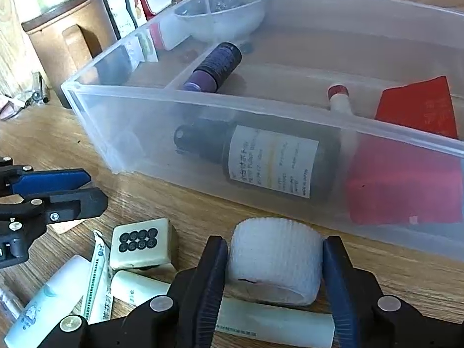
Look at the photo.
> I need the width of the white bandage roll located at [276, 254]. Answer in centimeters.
Around 3.4 cm
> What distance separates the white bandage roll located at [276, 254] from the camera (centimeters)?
Around 10.4 cm
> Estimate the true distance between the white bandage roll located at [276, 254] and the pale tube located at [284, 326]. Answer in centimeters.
Around 3.3 cm
